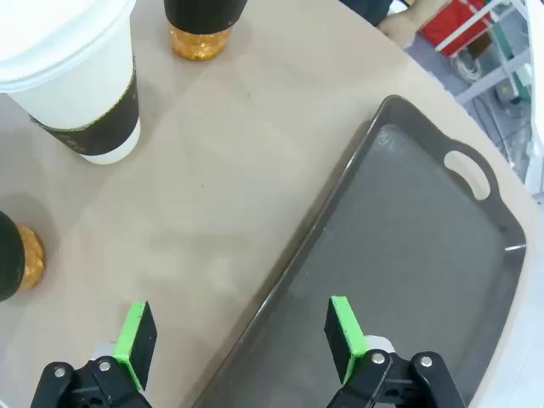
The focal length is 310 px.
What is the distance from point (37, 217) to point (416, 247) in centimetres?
36.0

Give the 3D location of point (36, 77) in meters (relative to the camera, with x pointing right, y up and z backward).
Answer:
(-0.092, 0.053, -0.085)

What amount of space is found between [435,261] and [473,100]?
83.77 inches

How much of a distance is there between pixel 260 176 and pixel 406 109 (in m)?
0.17

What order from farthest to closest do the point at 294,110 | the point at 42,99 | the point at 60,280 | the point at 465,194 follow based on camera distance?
the point at 465,194 → the point at 294,110 → the point at 60,280 → the point at 42,99

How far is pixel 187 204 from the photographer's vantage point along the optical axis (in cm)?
24.5

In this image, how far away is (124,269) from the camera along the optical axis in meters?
0.22

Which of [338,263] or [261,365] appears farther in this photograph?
[338,263]

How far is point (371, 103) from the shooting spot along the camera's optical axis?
0.31m

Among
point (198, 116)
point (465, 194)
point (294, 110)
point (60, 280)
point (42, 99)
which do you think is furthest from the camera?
point (465, 194)

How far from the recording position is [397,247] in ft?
0.94

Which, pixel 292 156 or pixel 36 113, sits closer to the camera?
pixel 36 113

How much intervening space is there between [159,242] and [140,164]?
6.8 centimetres

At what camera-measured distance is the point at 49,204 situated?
21.4 centimetres

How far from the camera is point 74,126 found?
0.470ft

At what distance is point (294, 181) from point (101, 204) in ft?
0.55

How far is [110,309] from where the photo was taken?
216 millimetres

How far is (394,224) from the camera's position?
0.29m

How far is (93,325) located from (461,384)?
0.40 m

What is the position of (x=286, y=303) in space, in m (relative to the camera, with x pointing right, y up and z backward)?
(0.013, -0.076, -0.250)

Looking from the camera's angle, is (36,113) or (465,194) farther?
(465,194)

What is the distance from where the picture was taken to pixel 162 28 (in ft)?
0.86

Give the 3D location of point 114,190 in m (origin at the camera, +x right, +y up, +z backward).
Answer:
(-0.130, 0.018, -0.231)
